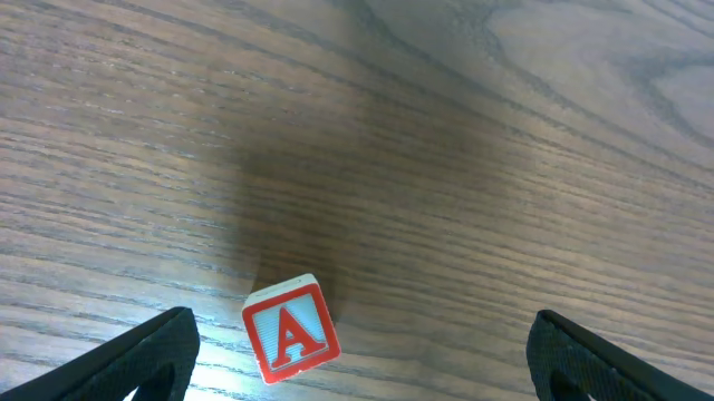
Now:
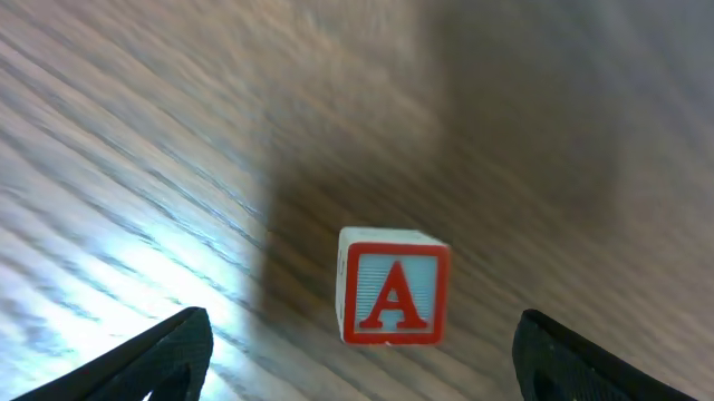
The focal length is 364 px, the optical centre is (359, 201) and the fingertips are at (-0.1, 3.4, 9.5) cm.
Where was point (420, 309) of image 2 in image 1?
[314, 336]
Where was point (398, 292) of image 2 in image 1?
[292, 329]
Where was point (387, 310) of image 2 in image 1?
[290, 346]
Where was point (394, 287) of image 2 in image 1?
[287, 328]
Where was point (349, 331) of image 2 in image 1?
[267, 372]
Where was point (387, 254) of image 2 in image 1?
[273, 306]
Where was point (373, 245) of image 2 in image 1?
[259, 304]
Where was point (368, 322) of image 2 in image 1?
[279, 361]
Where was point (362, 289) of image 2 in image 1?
[264, 338]
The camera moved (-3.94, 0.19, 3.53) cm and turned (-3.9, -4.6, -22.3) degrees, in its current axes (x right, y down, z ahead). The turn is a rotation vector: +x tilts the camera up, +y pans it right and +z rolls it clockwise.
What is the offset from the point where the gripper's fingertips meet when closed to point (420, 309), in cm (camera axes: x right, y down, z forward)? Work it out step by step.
In image 1: (314, 336)
Lens distortion: small
Without the rotation = (314, 336) rotated by (3.9, 4.6, 22.3) degrees = (302, 287)
Shift in x = 302 − 420 = -118 px
Pixels from centre = 302 − 359 = -57 px
Depth = (focal length × move right − pixels from centre × move ahead) ÷ shift = (364 × (-3.94) − (-57) × 3.53) ÷ (-118) = (-1434.16 − (-201.21)) ÷ (-118) = -1232.95 ÷ (-118) = 10.4 cm
Right of the camera = (x − centre x) × depth ÷ focal length = (420 − 359) × 10.4 ÷ 364 = 1.7 cm
Down from the camera = (y − centre y) × depth ÷ focal length = (309 − 201) × 10.4 ÷ 364 = 3.1 cm
Offset = (right, down, depth) − fingertips = (1.7, 3.1, 10.4) − (-0.1, 3.4, 9.5) = (1.8, -0.3, 0.9) cm
Between the fingers? maybe
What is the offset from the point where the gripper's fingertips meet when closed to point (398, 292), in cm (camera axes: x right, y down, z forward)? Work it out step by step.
In image 1: (292, 329)
Lens distortion: small
Without the rotation = (292, 329) rotated by (3.9, 4.6, 22.3) degrees = (285, 273)
Shift in x = 285 − 398 = -113 px
Pixels from centre = 285 − 359 = -74 px
Depth = (focal length × move right − pixels from centre × move ahead) ÷ shift = (364 × (-3.94) − (-74) × 3.53) ÷ (-113) = (-1434.16 − (-261.22)) ÷ (-113) = -1172.94 ÷ (-113) = 10.4 cm
Right of the camera = (x − centre x) × depth ÷ focal length = (398 − 359) × 10.4 ÷ 364 = 1.1 cm
Down from the camera = (y − centre y) × depth ÷ focal length = (292 − 201) × 10.4 ÷ 364 = 2.6 cm
Offset = (right, down, depth) − fingertips = (1.1, 2.6, 10.4) − (-0.1, 3.4, 9.5) = (1.2, -0.8, 0.9) cm
Between the fingers? maybe
